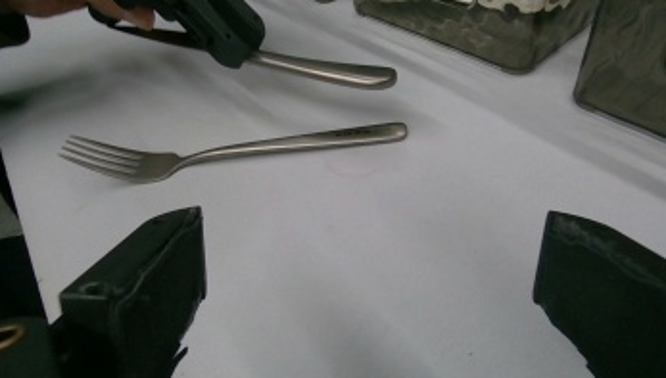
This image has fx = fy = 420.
the depth at the fork at (x=229, y=150)? No need to be exact.
Depth: 238 millimeters.

In terms of distance from the camera, does the spot at (x=119, y=189) exceed the spot at (x=73, y=346)?
yes

I want to know how far the fork at (x=229, y=150) is from the handle at (x=325, y=70). No need to be exact.
Somewhere around 71 millimeters.

closer to camera: the handle at (x=325, y=70) or the spot at (x=85, y=296)?
It's the spot at (x=85, y=296).

